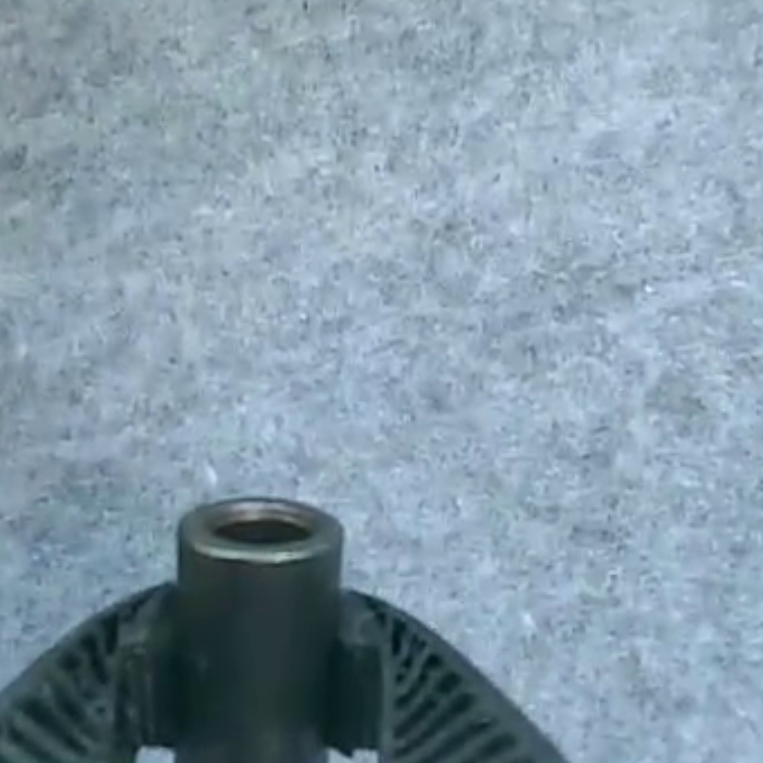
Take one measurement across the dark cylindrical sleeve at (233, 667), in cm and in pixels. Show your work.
Physical span ≈ 1.9 cm
Endpoints: (172, 663), (335, 674)
Apparent span = √((335 − 172)² + (674 − 663)²) = 163 px
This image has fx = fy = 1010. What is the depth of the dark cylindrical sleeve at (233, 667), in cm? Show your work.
Depth = focal length × physical span / apparent span = 1010 × 1.9 / 163 = 11.8 cm
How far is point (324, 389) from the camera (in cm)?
19.1
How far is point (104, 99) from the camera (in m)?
0.21
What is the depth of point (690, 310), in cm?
18.2
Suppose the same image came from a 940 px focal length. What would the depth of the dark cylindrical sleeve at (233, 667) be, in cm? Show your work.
Depth = focal length × physical span / apparent span = 940 × 1.9 / 163 = 11.0 cm
